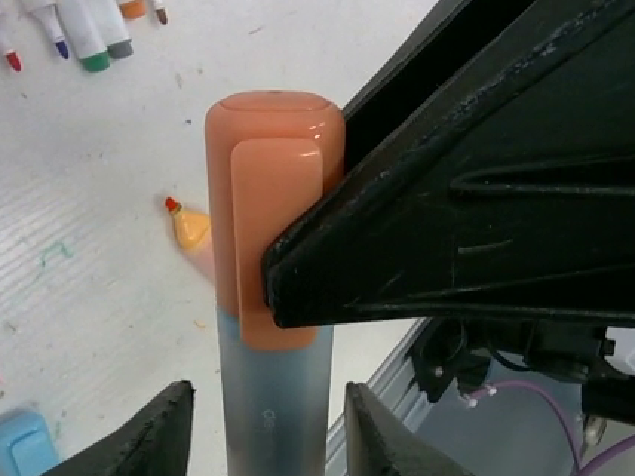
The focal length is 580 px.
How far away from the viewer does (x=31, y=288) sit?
24.8cm

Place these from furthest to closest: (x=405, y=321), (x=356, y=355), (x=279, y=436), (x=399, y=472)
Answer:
(x=405, y=321) → (x=356, y=355) → (x=279, y=436) → (x=399, y=472)

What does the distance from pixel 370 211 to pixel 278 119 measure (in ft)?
0.07

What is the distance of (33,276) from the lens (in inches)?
9.79

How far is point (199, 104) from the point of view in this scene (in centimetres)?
31.1

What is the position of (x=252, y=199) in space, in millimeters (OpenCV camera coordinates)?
(-10, -6, 95)

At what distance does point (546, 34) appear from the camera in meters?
0.08

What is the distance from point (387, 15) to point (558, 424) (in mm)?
701

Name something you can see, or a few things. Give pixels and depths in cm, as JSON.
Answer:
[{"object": "orange cap", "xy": [270, 166], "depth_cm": 9.3}]

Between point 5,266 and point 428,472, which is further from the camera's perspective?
point 5,266

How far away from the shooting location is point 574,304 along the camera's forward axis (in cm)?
9.4

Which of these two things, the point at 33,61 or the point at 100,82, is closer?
the point at 33,61

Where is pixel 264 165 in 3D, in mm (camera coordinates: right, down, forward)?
(-8, -11, 93)

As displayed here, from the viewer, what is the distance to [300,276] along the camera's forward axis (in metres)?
0.09

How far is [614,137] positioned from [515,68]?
0.061ft

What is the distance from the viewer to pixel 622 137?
0.274 ft

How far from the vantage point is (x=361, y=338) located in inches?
17.61

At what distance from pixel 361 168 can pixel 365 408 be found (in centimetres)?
5.1
